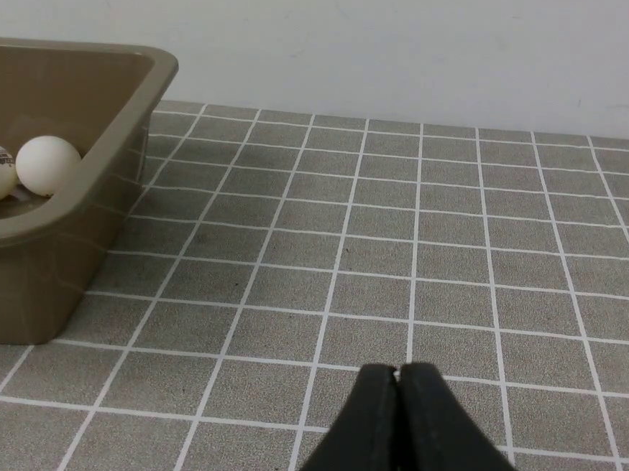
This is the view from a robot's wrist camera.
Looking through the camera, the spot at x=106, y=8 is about 569 millimeters away.
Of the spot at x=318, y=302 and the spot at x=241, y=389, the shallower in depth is the spot at x=241, y=389.
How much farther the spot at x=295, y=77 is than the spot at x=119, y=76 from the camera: 125 millimeters.
